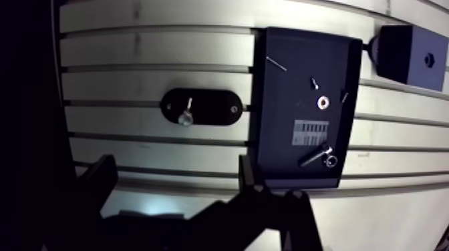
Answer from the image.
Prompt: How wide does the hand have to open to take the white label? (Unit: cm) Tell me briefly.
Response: 3.6 cm wide.

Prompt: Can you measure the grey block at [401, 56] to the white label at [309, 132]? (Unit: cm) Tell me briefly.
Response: About 16.5 cm, straight-line.

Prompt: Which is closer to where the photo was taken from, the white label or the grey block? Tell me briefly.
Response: the grey block

